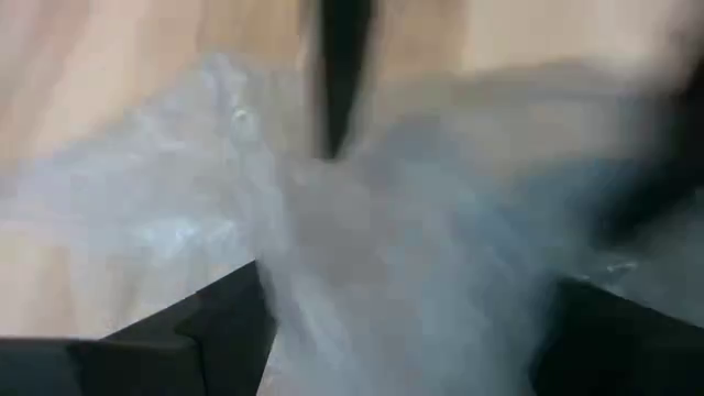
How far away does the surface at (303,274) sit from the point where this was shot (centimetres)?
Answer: 16.8
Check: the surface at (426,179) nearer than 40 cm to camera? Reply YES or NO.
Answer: YES
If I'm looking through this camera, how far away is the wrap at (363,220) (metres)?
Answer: 0.177
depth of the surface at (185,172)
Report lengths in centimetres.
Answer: 17.1
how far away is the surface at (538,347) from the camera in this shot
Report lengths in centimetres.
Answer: 8.3
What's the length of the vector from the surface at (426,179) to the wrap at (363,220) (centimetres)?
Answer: 3.9
